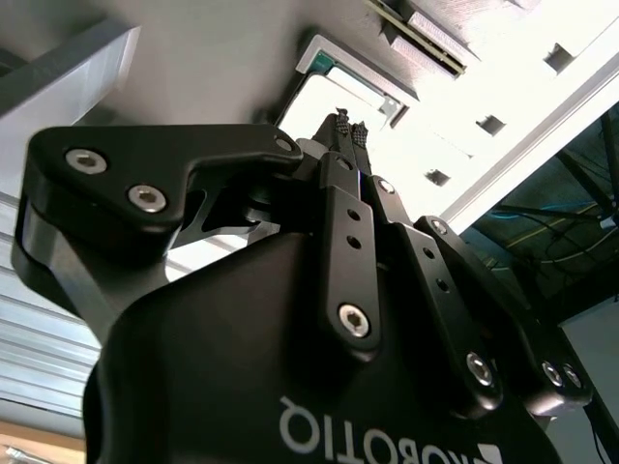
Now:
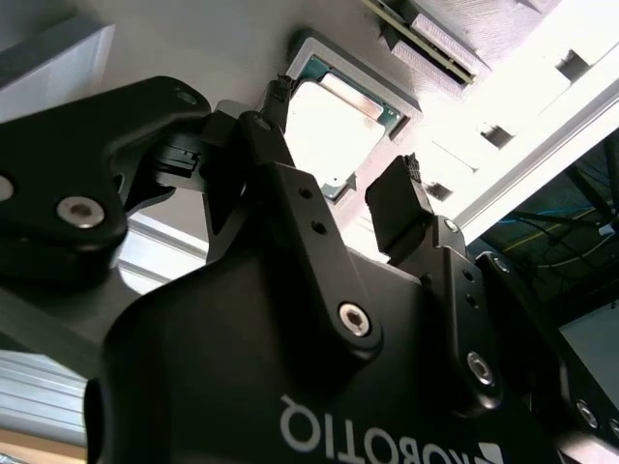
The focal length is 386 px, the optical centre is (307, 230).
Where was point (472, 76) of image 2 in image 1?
[464, 67]
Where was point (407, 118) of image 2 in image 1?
[407, 107]
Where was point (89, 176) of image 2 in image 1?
moved
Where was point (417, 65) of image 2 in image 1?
[414, 58]
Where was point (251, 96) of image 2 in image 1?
[263, 89]
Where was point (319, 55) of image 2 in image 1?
[326, 50]
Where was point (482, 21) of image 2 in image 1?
[473, 18]
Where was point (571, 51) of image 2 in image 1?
[556, 45]
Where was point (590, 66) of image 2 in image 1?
[574, 57]
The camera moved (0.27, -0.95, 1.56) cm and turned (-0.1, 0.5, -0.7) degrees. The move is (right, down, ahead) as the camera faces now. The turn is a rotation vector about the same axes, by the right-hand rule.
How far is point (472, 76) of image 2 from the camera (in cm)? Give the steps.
Same point in image 1: (464, 67)
Lens distortion: small
Corrected for the turn = (464, 67) rotated by (0.1, -0.5, 0.7) degrees = (462, 69)
Disparity in x = 462 - 472 = -10 px
Pixels from centre = 462 - 307 = 155 px
Depth = (focal length · move right - pixels from centre · move ahead) / disparity = (386 · 0.27 - 155 · 1.56) / (-10) = (104.22 - 241.8) / (-10) = -137.58 / (-10) = 13.8 cm
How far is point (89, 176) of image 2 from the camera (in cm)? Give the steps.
Same point in image 1: it moved, so can't triangulate
Depth by eye ≈ 7.2 cm
